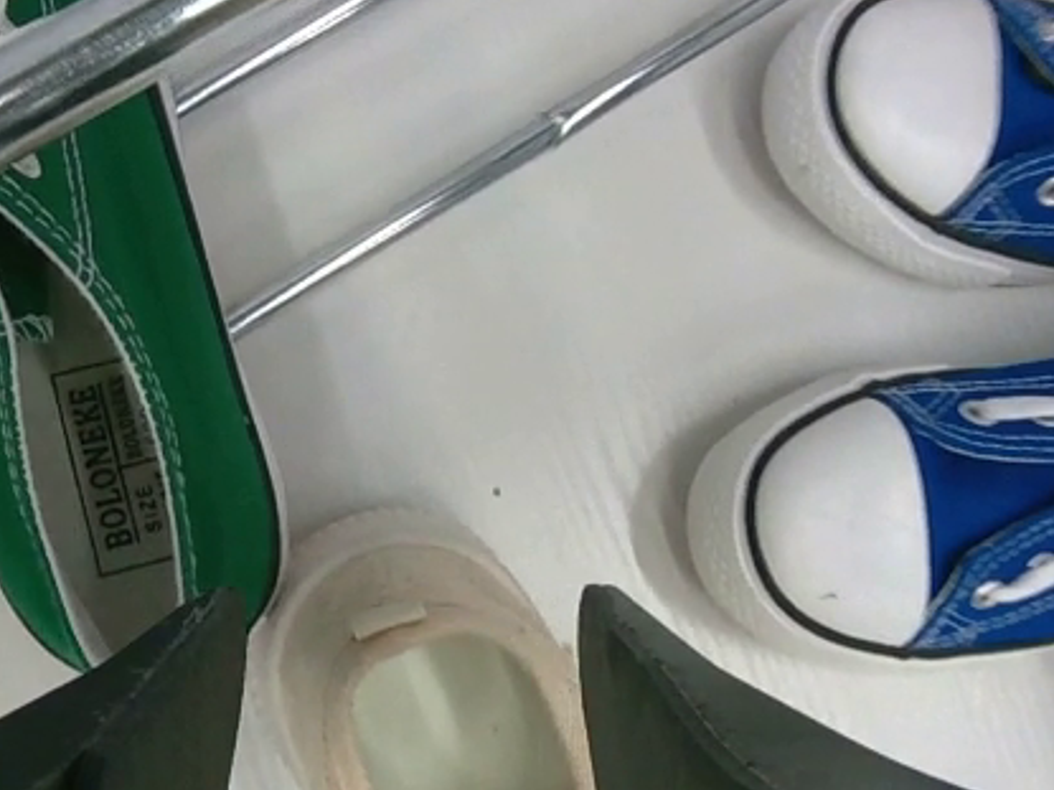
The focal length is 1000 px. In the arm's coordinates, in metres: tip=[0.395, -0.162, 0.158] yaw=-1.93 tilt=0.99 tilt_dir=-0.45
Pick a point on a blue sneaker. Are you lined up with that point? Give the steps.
Blue sneaker: at (989, 135)
Where the gripper would land if it went straight down: (375, 609)
Offset right in the image: about 0.175 m
Offset up in the image: about 0.130 m
Image right, in the arm's axes = (cos(yaw), sin(yaw)) = (cos(-1.93), sin(-1.93)) = (-0.352, -0.936)
Image up, in the arm's axes = (-sin(yaw), cos(yaw)) = (0.936, -0.352)
Move = offset right * image right + offset up * image up = 0.175 * (-0.352, -0.936) + 0.130 * (0.936, -0.352) = (0.060, -0.210) m
New position = tip + move = (0.395, -0.162) + (0.060, -0.210) = (0.455, -0.372) m
Length of the move = sqrt(0.060^2 + (-0.210)^2) = 0.218 m
Lined up (within 0.02 m)? 0.218 >= 0.02, so no
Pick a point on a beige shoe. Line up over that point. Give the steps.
Beige shoe: at (420, 689)
Where the gripper would land if it went straight down: (375, 609)
Offset right in the image: about 0.015 m
Offset up in the image: about -0.021 m
Image right, in the arm's axes = (cos(yaw), sin(yaw)) = (cos(-1.93), sin(-1.93)) = (-0.352, -0.936)
Image up, in the arm's axes = (-sin(yaw), cos(yaw)) = (0.936, -0.352)
Move = offset right * image right + offset up * image up = 0.015 * (-0.352, -0.936) + (-0.021) * (0.936, -0.352) = (-0.025, -0.007) m
New position = tip + move = (0.395, -0.162) + (-0.025, -0.007) = (0.370, -0.169) m
Length of the move = sqrt((-0.025)^2 + (-0.007)^2) = 0.026 m
Lined up before moving (within 0.02 m)? 0.026 >= 0.02, so no
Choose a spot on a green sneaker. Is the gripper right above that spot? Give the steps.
Green sneaker: at (52, 308)
Where the gripper would land if it went straight down: (375, 609)
Offset right in the image: about -0.063 m
Offset up in the image: about 0.057 m
Image right, in the arm's axes = (cos(yaw), sin(yaw)) = (cos(-1.93), sin(-1.93)) = (-0.352, -0.936)
Image up, in the arm's axes = (-sin(yaw), cos(yaw)) = (0.936, -0.352)
Move = offset right * image right + offset up * image up = -0.063 * (-0.352, -0.936) + 0.057 * (0.936, -0.352) = (0.076, 0.039) m
New position = tip + move = (0.395, -0.162) + (0.076, 0.039) = (0.471, -0.123) m
Length of the move = sqrt(0.076^2 + 0.039^2) = 0.085 m
Lined up (within 0.02 m)? 0.085 >= 0.02, so no
